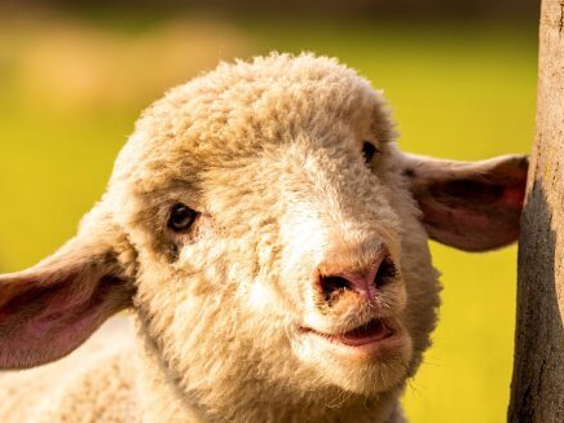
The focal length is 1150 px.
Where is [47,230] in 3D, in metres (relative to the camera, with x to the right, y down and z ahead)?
(-2.52, 0.21, 12.46)

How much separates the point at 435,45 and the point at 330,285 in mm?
19428

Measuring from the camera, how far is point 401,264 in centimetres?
283

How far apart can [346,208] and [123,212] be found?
667mm

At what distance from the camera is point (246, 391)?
9.36 feet

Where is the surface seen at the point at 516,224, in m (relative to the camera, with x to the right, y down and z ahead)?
(0.67, 0.04, 3.24)

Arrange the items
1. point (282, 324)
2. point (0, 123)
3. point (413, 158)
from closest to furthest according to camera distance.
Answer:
point (282, 324), point (413, 158), point (0, 123)

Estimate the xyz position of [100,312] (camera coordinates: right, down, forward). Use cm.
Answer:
(-49, 27, 313)

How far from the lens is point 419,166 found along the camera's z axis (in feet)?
10.6

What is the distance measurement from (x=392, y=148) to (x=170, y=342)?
0.80m

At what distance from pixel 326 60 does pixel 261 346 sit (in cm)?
84

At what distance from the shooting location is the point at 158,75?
19.8 m

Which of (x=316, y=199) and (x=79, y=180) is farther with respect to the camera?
(x=79, y=180)

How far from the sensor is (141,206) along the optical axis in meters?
2.94

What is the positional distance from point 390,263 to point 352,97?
617 mm

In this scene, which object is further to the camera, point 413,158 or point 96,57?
point 96,57

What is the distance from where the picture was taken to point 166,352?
9.88 ft

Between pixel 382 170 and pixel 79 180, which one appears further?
pixel 79 180

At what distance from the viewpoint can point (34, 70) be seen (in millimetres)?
21800

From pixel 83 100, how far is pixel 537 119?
57.1 feet

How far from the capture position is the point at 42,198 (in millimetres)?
13993

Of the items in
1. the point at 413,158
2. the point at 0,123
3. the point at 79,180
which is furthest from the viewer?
the point at 0,123

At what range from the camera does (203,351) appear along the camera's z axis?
287 cm
